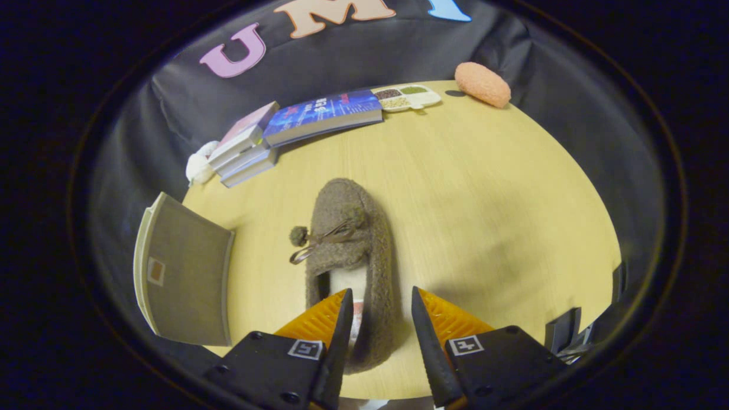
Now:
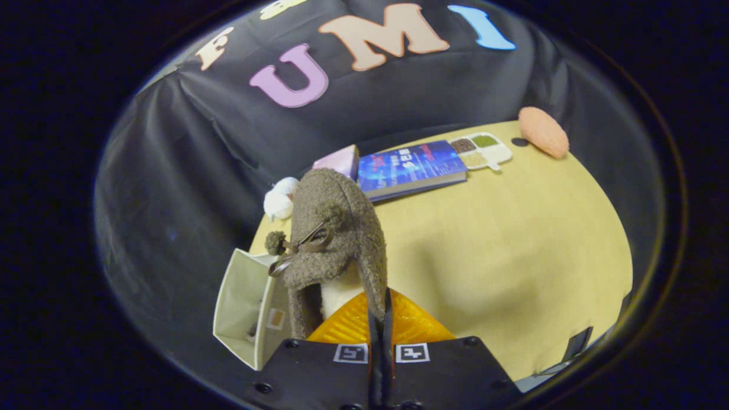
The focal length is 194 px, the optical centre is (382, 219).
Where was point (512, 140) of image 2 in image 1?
[447, 91]
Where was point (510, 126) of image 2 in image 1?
[448, 82]
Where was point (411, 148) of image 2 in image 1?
[329, 97]
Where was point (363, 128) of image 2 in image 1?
[290, 87]
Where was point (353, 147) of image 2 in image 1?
[274, 103]
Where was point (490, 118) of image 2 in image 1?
[427, 76]
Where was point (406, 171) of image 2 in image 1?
[315, 114]
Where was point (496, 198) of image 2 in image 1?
[415, 135]
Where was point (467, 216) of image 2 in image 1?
[375, 153]
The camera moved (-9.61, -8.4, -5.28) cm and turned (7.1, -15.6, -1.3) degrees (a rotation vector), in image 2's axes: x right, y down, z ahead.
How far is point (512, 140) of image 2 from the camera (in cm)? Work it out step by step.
In image 1: (447, 91)
Lens distortion: too large to triangulate
Estimated depth ≈ 44.8 cm
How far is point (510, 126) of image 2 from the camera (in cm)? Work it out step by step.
In image 1: (448, 82)
Lens distortion: too large to triangulate
Estimated depth ≈ 49.6 cm
